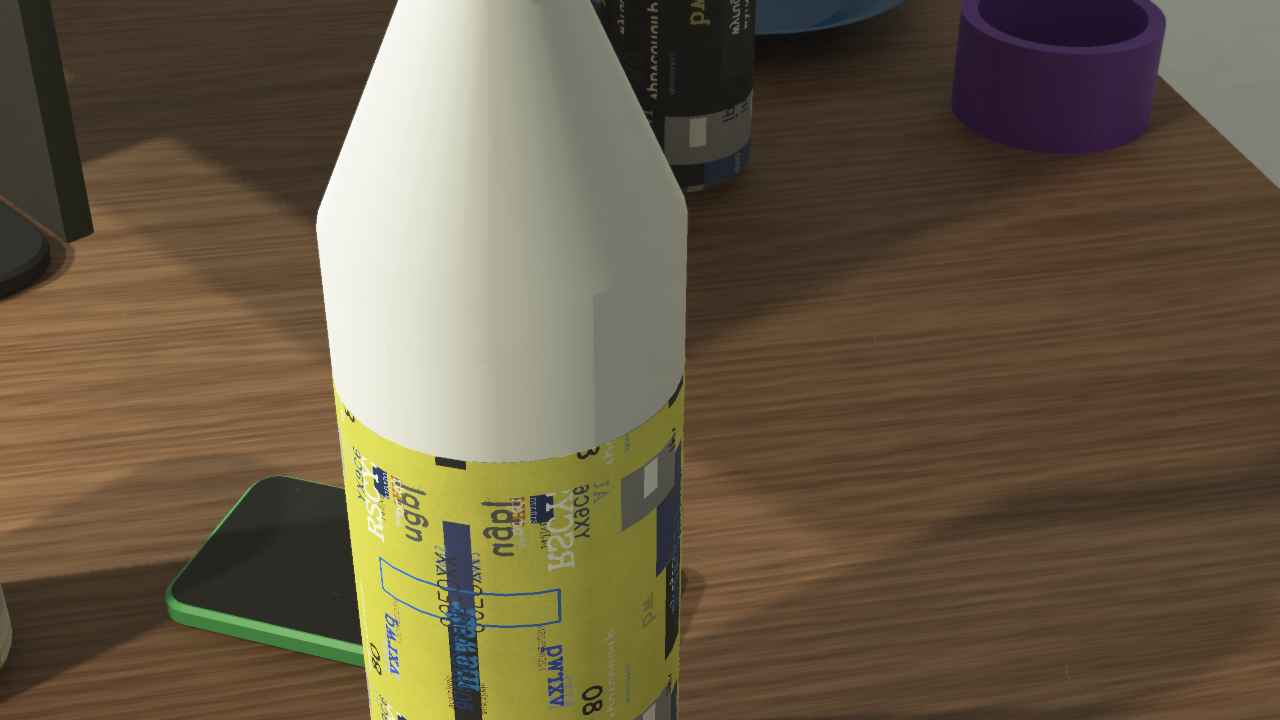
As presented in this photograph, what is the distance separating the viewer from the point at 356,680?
51.8cm

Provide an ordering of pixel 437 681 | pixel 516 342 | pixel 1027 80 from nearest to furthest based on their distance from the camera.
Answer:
1. pixel 516 342
2. pixel 437 681
3. pixel 1027 80

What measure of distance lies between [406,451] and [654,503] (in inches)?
2.22

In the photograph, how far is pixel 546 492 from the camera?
14.24 inches

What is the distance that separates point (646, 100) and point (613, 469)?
1.292 ft

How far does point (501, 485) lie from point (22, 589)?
25.5 centimetres

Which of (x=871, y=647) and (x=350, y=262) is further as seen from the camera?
(x=871, y=647)

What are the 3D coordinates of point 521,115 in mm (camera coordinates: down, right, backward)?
(-45, -22, -331)

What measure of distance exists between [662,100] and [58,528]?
11.83 inches

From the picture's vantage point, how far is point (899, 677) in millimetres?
520

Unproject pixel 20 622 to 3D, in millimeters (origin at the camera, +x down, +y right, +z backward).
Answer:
(79, -187, -538)

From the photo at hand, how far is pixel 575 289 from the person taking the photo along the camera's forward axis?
33.9cm

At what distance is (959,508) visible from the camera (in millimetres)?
585

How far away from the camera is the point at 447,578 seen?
1.231 ft

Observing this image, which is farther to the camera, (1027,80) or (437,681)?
(1027,80)

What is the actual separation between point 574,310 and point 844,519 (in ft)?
0.85

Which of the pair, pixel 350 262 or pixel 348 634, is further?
pixel 348 634

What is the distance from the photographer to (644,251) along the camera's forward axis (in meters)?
0.35

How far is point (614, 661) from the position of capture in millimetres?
396

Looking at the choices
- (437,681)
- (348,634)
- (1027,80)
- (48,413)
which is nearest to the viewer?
(437,681)

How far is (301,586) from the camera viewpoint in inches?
21.26

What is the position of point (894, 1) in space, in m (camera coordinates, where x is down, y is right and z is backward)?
(-0.178, 0.126, -0.888)

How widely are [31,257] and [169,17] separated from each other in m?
0.26
